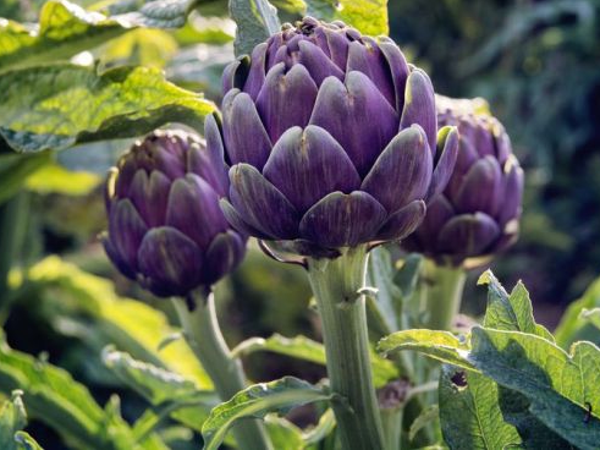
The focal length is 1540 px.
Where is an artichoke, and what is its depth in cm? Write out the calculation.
Pixel: (328, 140)
Endpoints: (223, 105), (447, 179)
Span in the image = √((447 - 223)² + (179 - 105)²) = 236 px
Physical span ≈ 8.7 cm
Depth = focal length · physical span / span in the image = 1540 · 8.7 / 236 = 56.8 cm
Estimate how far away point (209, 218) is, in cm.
65.2
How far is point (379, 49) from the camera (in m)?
0.579
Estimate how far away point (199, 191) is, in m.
0.650
